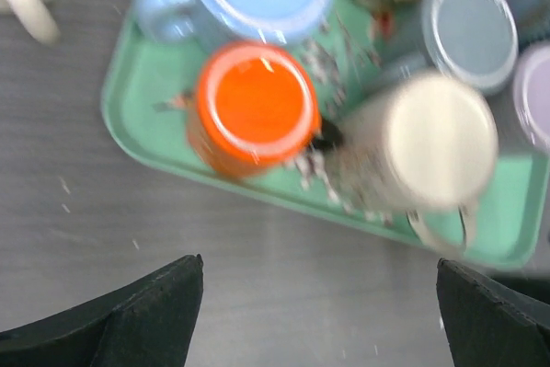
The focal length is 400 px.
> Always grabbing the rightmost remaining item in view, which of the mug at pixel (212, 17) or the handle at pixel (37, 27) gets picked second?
The handle.
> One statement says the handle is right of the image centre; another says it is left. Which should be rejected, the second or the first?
The first.
